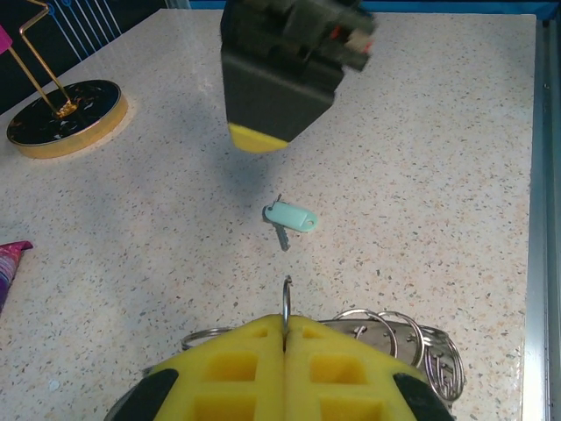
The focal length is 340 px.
**Please tell me the depth of the keys @ (292,217) as seen from the camera.
Options: 30.1cm | 7.3cm | 3.6cm | 14.8cm**
30.1cm

**Tell me the distance between pixel (227,74) and the keys @ (292,217).
Options: 16.2cm | 29.6cm**
16.2cm

**how far apart pixel (475,197) and pixel (478,396)
Options: 9.5cm | 26.5cm | 5.7cm | 15.8cm**
15.8cm

**Who's farther from the camera here, pixel (475,197) or pixel (478,396)?
Options: pixel (478,396) | pixel (475,197)**
pixel (475,197)

**Pixel (206,217) — depth?
Options: 9.5cm | 32.2cm | 17.5cm**
32.2cm

**Estimate the real-world distance between pixel (408,30) and pixel (500,117).
Options: 23.7cm | 44.0cm**
23.7cm

**Give me the range from the camera to pixel (227,74).
Options: 30.4cm | 57.8cm | 16.0cm**
16.0cm

